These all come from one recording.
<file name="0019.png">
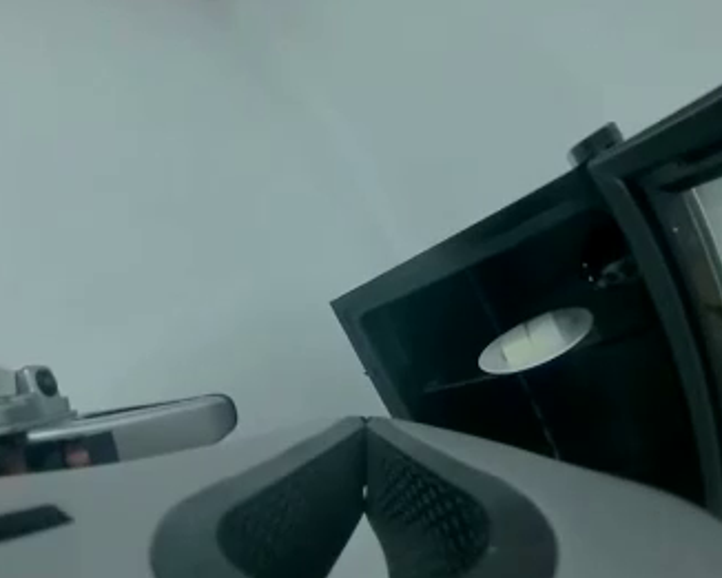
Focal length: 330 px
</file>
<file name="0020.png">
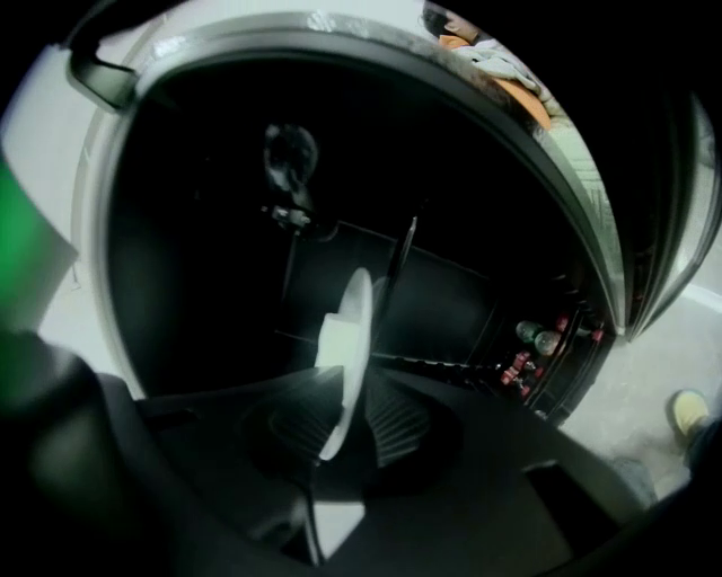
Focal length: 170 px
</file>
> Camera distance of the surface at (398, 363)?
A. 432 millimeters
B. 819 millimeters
A. 432 millimeters
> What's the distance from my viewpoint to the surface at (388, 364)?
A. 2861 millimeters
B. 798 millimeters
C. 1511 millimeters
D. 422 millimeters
D. 422 millimeters
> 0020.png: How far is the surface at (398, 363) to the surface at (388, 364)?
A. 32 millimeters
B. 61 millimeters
A. 32 millimeters
